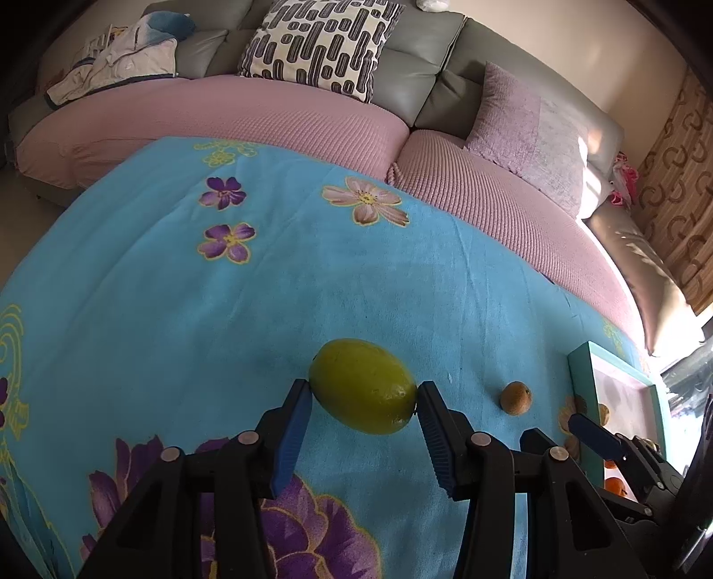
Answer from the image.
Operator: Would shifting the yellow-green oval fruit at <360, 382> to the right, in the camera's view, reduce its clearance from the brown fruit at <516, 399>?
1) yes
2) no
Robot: 1
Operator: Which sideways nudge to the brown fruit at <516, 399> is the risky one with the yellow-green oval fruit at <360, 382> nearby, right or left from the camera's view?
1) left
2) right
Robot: 1
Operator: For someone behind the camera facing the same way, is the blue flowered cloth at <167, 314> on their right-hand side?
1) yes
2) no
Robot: 2
